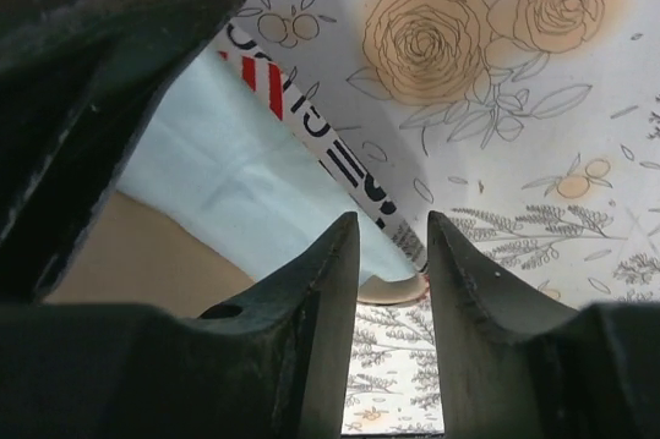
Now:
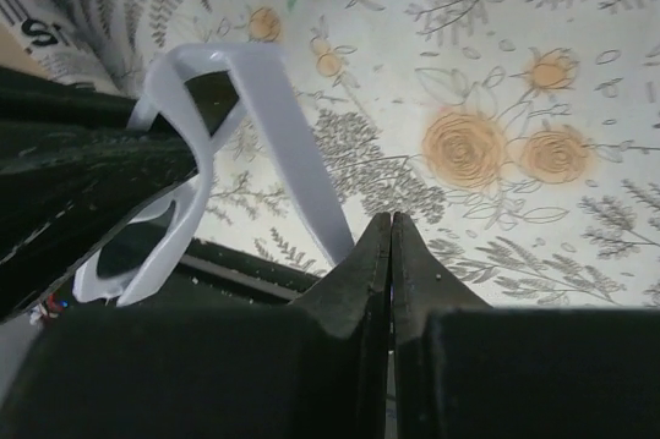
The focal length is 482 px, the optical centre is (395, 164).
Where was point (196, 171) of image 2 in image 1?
moved
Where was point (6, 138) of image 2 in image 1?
moved
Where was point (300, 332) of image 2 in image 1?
on the gripper
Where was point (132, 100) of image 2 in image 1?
moved
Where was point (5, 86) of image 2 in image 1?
moved
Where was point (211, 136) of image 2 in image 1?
moved
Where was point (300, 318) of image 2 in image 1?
on the gripper
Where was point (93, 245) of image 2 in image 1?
moved
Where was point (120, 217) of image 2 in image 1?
moved
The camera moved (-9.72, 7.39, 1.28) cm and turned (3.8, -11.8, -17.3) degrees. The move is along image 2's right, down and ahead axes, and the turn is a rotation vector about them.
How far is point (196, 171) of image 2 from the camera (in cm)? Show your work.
Same point in image 1: it moved, so can't triangulate
Estimated depth ≈ 17.0 cm
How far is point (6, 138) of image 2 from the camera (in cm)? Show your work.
Same point in image 1: it moved, so can't triangulate
Estimated depth ≈ 11.4 cm
